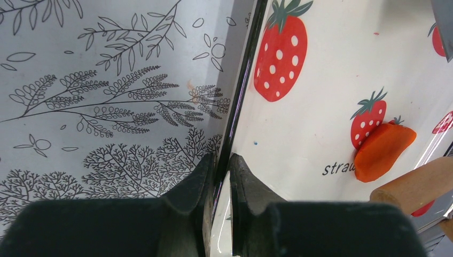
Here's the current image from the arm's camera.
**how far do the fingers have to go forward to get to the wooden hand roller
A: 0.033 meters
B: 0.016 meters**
B

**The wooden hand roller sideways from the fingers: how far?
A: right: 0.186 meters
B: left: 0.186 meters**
A

